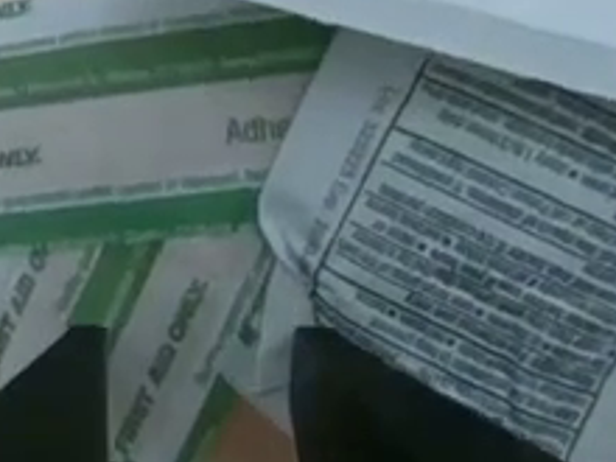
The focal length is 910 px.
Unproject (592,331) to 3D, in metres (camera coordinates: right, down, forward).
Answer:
(0.030, 0.011, 0.107)

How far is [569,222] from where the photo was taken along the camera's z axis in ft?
0.35

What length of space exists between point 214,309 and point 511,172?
0.04 m

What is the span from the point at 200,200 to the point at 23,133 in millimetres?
23

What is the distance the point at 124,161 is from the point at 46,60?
0.02m

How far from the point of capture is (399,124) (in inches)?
4.21

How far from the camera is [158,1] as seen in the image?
0.11 metres

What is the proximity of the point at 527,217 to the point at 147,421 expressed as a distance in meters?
0.05

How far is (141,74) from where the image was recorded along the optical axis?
0.11 m

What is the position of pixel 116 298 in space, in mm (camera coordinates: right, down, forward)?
(-23, 8, 108)

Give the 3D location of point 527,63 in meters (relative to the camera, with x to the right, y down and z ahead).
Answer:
(0.023, -0.018, 0.103)

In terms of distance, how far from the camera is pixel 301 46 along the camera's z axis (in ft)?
0.35

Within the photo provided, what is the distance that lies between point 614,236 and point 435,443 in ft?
0.13

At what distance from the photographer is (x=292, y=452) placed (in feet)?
0.35

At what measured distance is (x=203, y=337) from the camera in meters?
0.11

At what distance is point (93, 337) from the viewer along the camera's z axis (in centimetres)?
10.0

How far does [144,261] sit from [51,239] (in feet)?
0.04

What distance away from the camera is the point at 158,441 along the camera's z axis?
108mm
